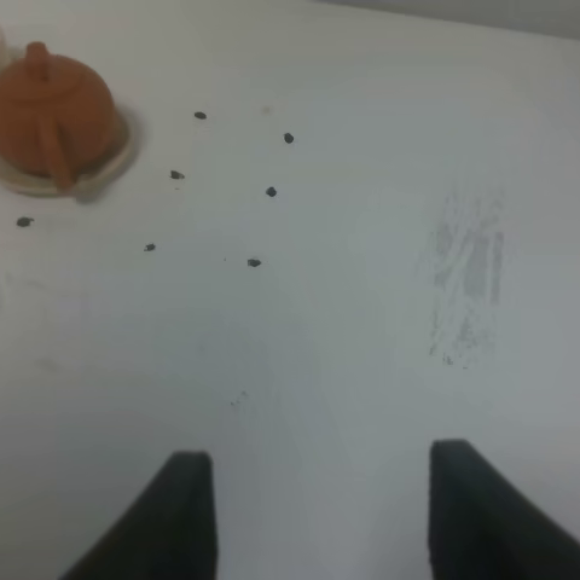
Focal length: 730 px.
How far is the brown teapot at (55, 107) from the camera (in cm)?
49.3
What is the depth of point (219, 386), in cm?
42.6
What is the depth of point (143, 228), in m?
0.498
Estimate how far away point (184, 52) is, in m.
0.625
